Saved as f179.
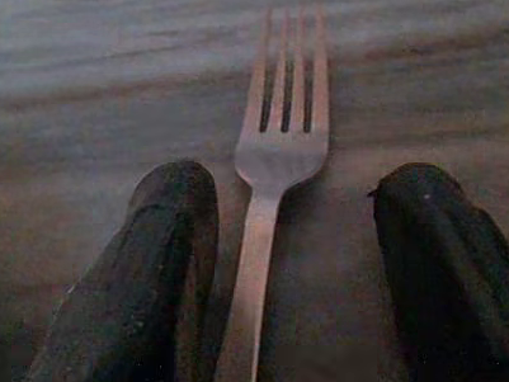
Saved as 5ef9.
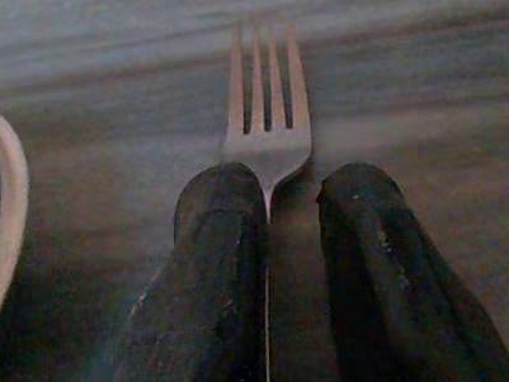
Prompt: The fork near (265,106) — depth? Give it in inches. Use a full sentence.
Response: From where the picture was taken, the fork near (265,106) is about 5.5 inches away.

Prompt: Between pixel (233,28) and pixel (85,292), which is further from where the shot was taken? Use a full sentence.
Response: When pixel (85,292) and pixel (233,28) are compared by camera distance, the farther is pixel (233,28).

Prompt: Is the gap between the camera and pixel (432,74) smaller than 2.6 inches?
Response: no

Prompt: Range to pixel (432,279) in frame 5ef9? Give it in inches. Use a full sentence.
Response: The distance from the camera to pixel (432,279) in frame 5ef9 is 2.8 inches.

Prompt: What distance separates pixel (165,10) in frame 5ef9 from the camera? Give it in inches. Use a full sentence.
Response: Pixel (165,10) in frame 5ef9 lies at roughly 7.6 inches from the camera.

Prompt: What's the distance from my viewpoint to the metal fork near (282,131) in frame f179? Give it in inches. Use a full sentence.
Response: From the look of it, the metal fork near (282,131) in frame f179 is 5.1 inches from the camera.

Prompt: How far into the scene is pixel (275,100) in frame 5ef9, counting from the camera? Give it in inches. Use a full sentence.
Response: The z-distance from the camera to pixel (275,100) in frame 5ef9 is 5.5 inches.

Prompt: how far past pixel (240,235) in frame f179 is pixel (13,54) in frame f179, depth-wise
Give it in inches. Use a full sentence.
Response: Pixel (13,54) in frame f179 is farther from the camera than pixel (240,235) in frame f179 by 2.6 inches.

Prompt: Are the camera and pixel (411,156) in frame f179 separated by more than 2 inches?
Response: yes

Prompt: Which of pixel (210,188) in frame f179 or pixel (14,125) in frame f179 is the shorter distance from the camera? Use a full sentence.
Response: Between pixel (210,188) in frame f179 and pixel (14,125) in frame f179, the one closer to the camera is pixel (210,188) in frame f179.

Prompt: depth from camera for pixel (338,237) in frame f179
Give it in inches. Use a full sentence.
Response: The scene depth at pixel (338,237) in frame f179 is 4.2 inches.

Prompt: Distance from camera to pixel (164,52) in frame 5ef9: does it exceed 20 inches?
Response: no

